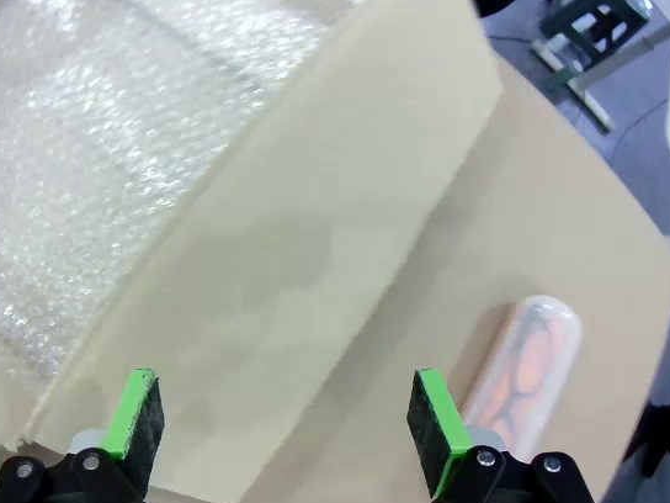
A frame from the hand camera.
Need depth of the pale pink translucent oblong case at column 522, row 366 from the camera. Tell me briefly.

Close to 303 millimetres.

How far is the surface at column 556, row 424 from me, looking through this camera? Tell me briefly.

Looks like 311 millimetres.

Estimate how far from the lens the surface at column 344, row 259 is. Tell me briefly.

I'd estimate 228 millimetres.

